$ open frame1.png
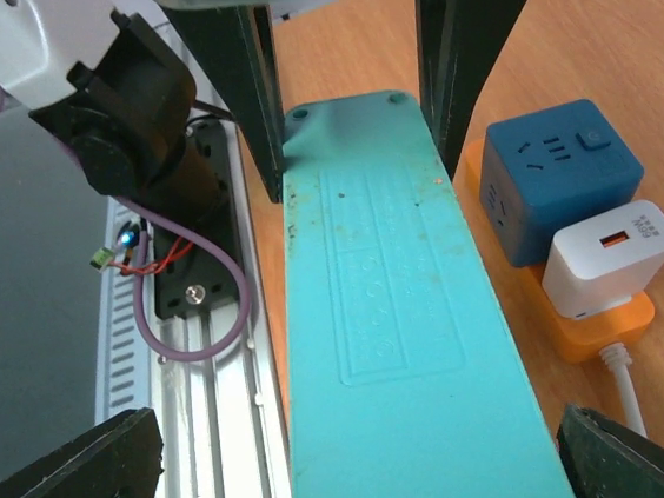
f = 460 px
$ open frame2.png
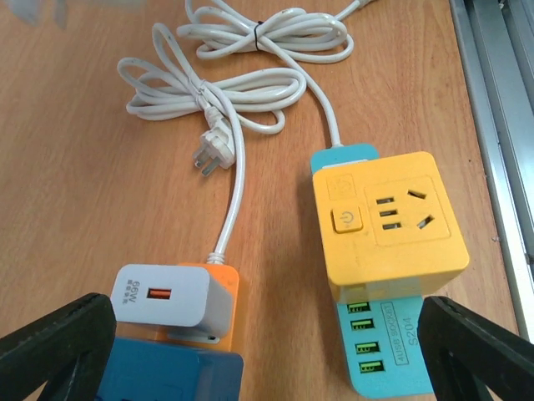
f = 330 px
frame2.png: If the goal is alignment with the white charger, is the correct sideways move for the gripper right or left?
left
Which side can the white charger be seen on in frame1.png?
right
